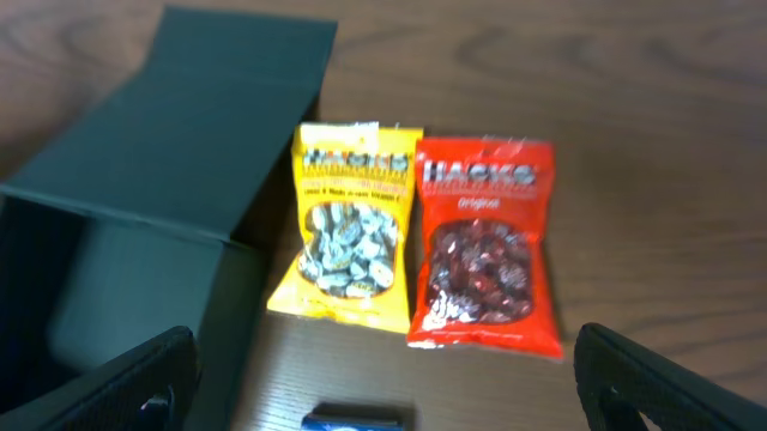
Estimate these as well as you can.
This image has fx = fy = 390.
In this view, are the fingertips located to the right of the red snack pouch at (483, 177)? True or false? False
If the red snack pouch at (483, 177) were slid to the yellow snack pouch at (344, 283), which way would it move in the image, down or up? Down
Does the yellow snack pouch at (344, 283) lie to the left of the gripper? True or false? True
